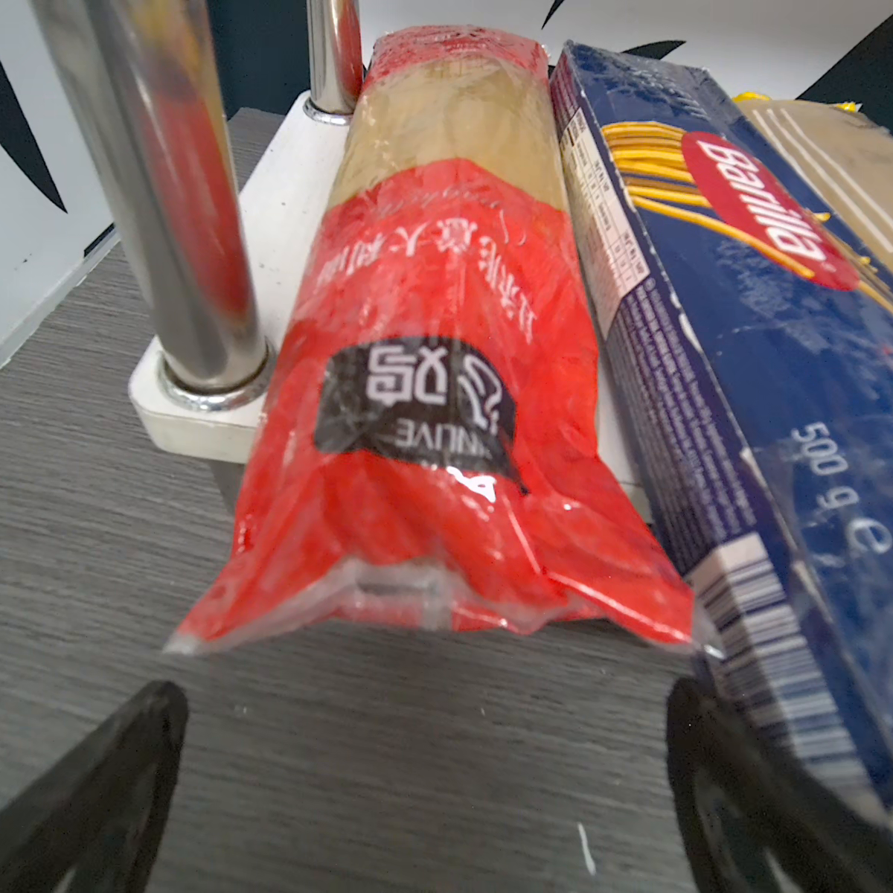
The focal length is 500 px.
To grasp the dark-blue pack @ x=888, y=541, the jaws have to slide right.
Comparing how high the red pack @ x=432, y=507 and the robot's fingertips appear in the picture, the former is higher.
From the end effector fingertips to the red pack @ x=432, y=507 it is 4 cm.
